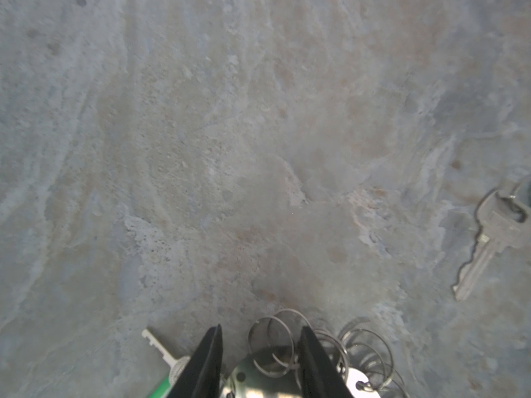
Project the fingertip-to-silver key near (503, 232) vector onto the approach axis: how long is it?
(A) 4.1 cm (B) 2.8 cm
B
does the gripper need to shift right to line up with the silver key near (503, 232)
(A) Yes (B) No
A
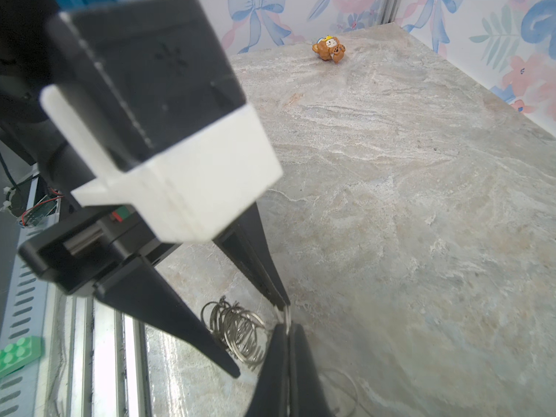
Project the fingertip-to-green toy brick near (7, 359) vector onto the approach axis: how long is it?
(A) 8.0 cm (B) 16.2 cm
A
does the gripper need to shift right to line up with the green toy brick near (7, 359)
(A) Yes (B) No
B
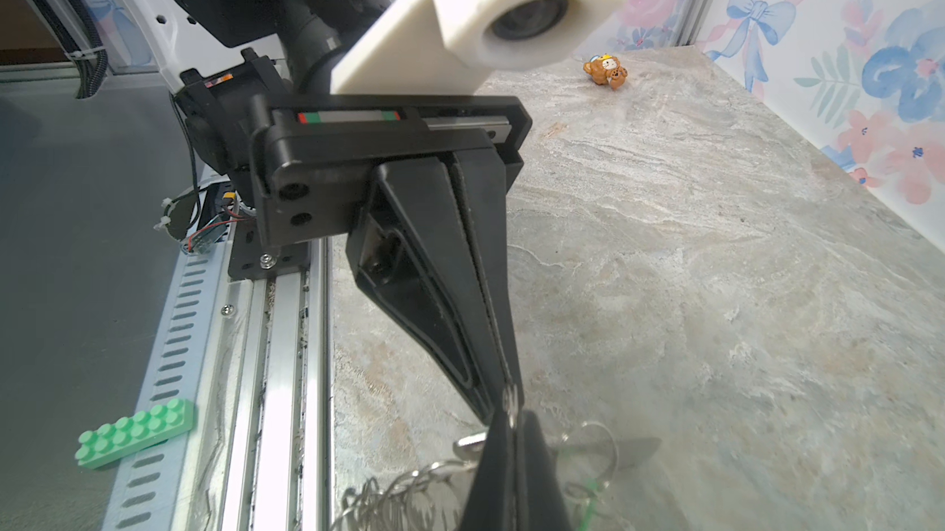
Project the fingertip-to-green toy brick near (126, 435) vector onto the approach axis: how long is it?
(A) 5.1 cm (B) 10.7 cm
B
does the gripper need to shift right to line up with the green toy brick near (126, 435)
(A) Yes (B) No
B
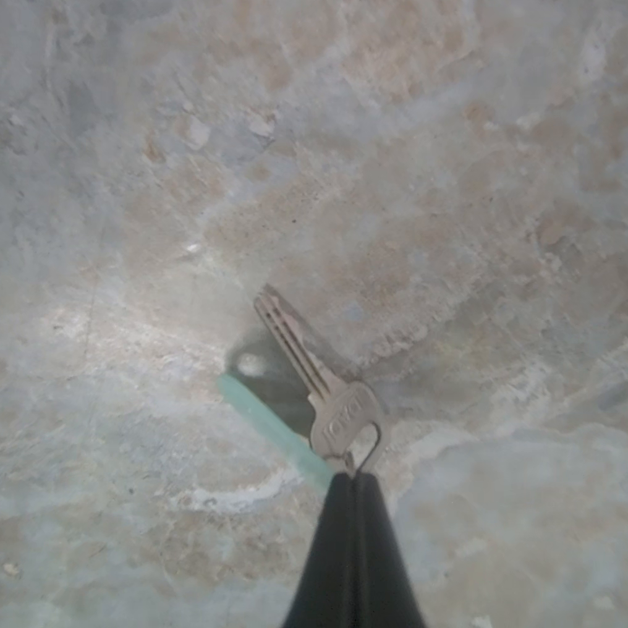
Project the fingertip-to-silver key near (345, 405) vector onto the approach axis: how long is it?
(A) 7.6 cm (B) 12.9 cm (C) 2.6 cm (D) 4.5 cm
C
